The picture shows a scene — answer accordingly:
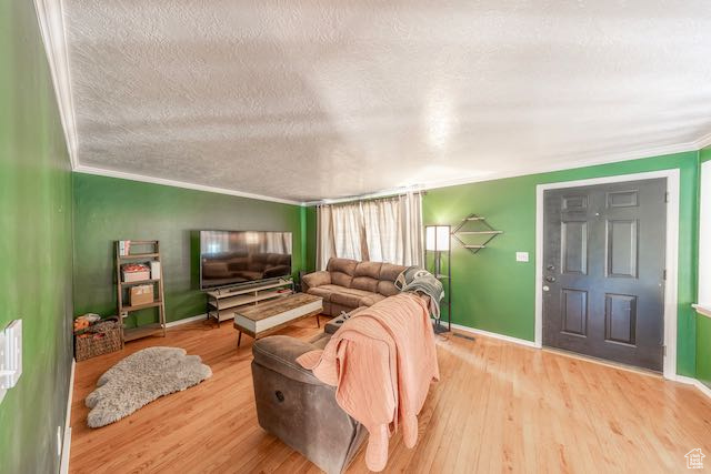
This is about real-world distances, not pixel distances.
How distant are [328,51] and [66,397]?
9.76ft

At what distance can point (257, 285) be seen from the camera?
14.8ft

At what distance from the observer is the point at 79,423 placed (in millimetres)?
1799

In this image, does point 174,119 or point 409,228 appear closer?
point 174,119

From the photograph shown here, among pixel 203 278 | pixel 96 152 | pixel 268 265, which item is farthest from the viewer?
pixel 268 265

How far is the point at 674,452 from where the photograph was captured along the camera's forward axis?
1608 millimetres

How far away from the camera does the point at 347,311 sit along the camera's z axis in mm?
3908

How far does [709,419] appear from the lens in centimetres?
188

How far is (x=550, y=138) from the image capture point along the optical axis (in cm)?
224

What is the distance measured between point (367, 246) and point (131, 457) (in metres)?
3.84

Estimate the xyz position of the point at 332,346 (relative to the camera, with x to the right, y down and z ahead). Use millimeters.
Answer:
(-122, 592, 1300)

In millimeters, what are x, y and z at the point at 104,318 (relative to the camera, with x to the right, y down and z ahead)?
(-3237, 1048, 3123)

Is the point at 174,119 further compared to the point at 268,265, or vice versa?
the point at 268,265

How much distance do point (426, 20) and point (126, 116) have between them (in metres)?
2.16

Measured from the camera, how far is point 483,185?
3.48 meters

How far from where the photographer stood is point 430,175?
3523 mm

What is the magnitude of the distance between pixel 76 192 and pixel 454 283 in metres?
5.18

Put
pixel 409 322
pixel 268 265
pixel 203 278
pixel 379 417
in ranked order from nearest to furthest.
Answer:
pixel 379 417 < pixel 409 322 < pixel 203 278 < pixel 268 265

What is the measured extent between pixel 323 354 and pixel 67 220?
264 centimetres

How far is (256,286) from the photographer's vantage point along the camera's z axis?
14.6ft

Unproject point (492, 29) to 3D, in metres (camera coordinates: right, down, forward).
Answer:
(0.61, -0.93, 1.08)

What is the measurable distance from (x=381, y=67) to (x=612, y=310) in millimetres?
3466

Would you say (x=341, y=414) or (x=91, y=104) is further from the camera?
(x=91, y=104)
